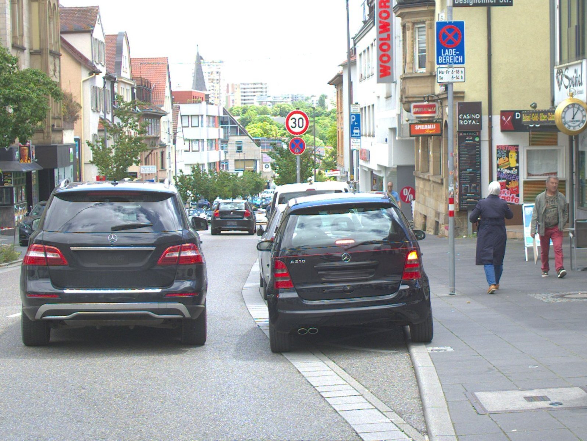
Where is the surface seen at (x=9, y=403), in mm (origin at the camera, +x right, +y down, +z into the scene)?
(-2132, 1362, 9451)

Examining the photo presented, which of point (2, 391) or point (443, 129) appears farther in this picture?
point (443, 129)

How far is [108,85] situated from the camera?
76108mm

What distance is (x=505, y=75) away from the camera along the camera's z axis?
116 ft

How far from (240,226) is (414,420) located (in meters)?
40.6

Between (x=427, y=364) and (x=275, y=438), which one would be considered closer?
(x=275, y=438)

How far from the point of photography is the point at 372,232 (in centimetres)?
1353

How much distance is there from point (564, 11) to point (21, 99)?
1403 centimetres

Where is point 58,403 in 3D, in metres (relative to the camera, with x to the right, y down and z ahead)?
(-1.80, 1.39, 9.62)

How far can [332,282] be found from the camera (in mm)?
12409

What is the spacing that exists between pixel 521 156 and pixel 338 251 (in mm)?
23937

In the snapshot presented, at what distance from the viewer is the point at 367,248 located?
40.4ft

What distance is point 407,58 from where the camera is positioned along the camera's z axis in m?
47.4

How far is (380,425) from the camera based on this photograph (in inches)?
346

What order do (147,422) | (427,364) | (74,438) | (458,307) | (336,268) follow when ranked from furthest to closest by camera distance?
(458,307) > (336,268) > (427,364) > (147,422) > (74,438)

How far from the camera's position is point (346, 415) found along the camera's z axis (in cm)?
924

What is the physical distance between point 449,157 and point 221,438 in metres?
32.0

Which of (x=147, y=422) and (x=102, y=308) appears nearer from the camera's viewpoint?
(x=147, y=422)

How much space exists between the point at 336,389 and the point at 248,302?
334 inches

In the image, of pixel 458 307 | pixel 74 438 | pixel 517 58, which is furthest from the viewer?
pixel 517 58

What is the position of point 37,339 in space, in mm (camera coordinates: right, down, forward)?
(-2554, 1174, 12553)

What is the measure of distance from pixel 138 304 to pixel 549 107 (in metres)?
25.4

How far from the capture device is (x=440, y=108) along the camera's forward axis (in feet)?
122
